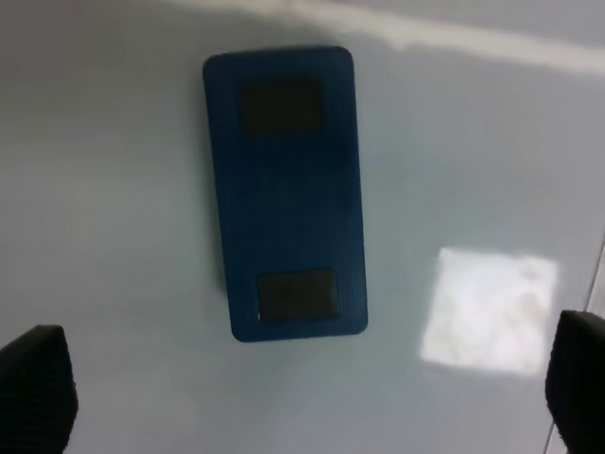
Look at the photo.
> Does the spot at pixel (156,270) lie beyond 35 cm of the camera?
Nope.
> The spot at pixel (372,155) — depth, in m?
0.231
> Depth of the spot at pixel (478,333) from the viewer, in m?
0.251
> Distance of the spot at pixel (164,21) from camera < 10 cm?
Nope.
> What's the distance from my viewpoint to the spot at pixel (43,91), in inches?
8.6
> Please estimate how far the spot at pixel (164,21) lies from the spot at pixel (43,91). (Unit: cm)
5.3
